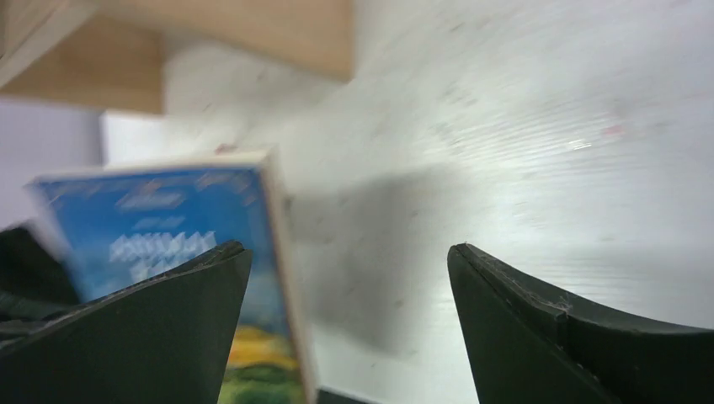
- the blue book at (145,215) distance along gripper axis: 5.2 cm
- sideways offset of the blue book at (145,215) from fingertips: 12.2 cm left
